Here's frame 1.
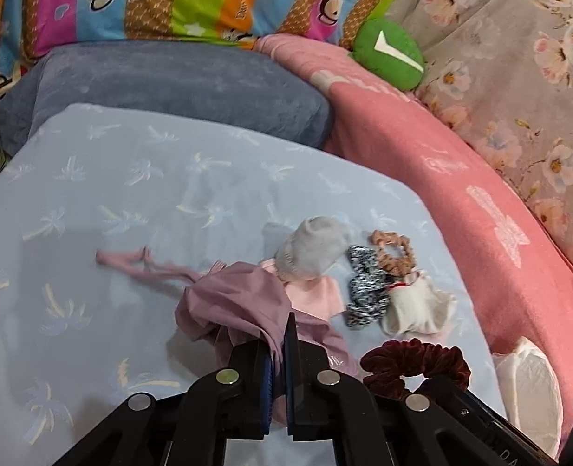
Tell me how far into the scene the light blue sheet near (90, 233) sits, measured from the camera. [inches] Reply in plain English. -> Estimated at 8.6 inches.
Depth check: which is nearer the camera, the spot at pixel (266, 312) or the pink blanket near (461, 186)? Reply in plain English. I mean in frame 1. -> The spot at pixel (266, 312), I think.
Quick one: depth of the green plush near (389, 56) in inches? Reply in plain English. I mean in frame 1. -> Somewhere near 39.3 inches.
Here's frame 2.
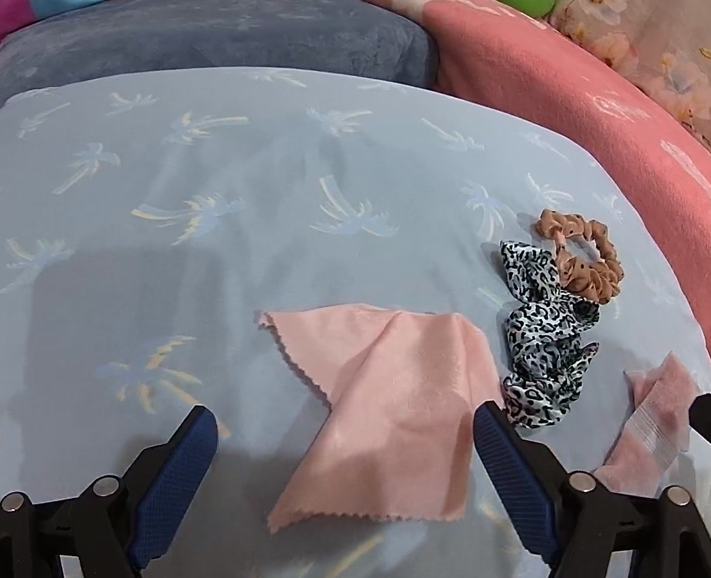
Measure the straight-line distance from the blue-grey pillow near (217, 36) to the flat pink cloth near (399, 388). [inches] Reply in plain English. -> The distance is about 17.9 inches.
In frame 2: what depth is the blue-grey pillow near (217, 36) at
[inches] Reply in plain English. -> Looks like 14.2 inches.
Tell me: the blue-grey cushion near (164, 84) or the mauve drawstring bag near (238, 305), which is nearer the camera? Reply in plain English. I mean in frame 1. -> Going with the mauve drawstring bag.
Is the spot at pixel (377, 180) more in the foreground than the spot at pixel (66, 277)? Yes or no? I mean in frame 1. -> no
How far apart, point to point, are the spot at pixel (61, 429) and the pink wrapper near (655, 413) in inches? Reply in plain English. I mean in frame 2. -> About 10.7 inches apart.
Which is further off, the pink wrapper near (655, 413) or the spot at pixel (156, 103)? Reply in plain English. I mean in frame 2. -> The spot at pixel (156, 103), it's more distant.
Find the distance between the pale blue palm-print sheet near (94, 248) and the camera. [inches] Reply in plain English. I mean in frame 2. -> About 5.8 inches from the camera.
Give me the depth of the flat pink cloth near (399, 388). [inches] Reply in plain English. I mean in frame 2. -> Around 5.0 inches.
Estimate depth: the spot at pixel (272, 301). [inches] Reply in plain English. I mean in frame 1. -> The depth is 4.6 inches.
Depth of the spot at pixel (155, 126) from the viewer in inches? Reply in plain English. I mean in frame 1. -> 14.0 inches or so.
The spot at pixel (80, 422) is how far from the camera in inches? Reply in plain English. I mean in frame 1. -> Maybe 4.8 inches.
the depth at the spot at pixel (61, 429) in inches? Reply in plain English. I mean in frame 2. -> Its depth is about 3.9 inches.
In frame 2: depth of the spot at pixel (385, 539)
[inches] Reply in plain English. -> Estimated at 4.2 inches.
